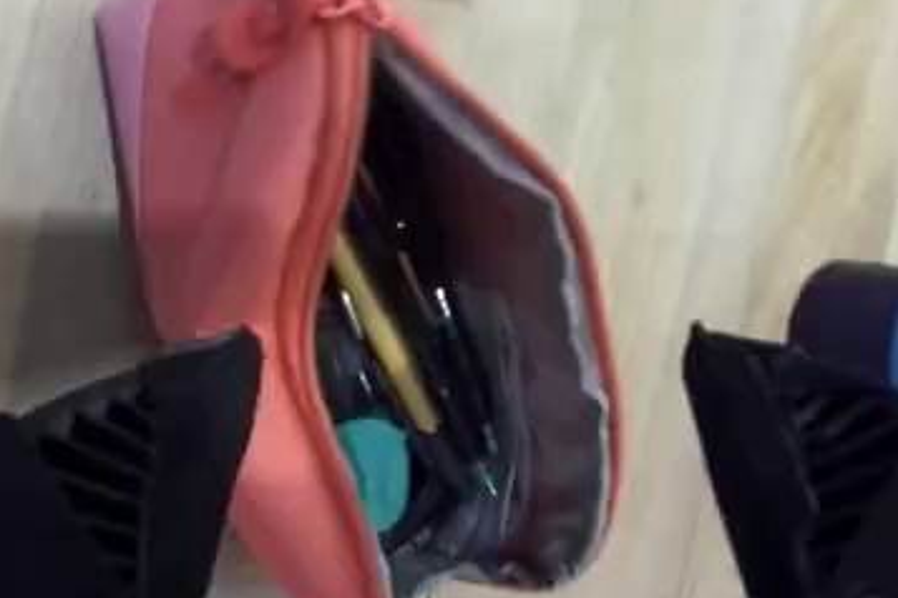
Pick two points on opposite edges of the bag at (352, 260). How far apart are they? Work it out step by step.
True size ≈ 12.1 cm
Endpoints: (162, 337), (556, 179)
Apparent size = √((556 - 162)² + (337 - 179)²) = 424 px
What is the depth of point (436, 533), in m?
0.322
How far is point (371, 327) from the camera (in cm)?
29.4
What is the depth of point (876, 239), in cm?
47.6
